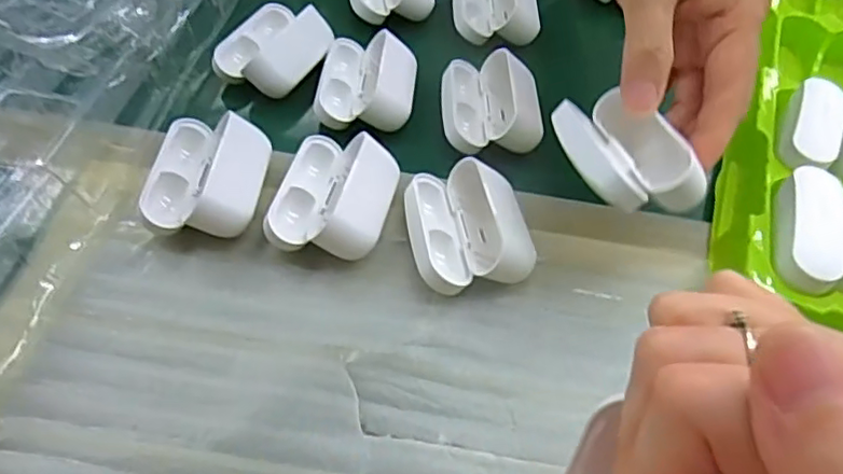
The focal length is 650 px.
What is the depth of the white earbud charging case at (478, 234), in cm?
30.1
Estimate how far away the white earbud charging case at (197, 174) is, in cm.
31.3
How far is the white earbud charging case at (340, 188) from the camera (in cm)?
30.9
